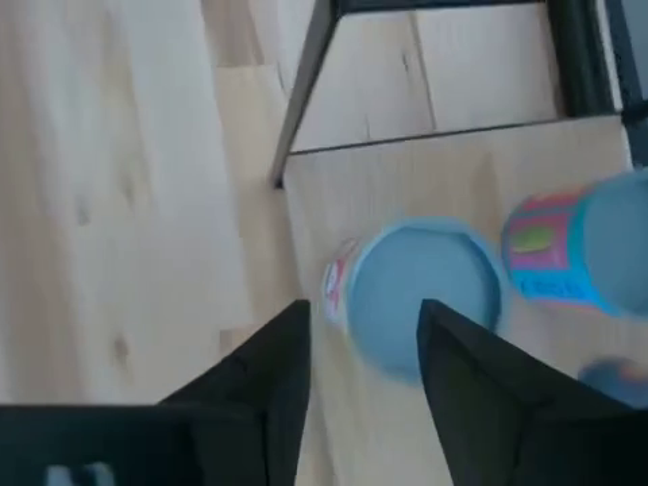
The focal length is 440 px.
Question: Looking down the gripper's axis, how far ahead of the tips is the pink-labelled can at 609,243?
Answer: 7.3 centimetres along the approach axis.

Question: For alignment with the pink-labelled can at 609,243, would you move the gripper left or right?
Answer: My answer: right.

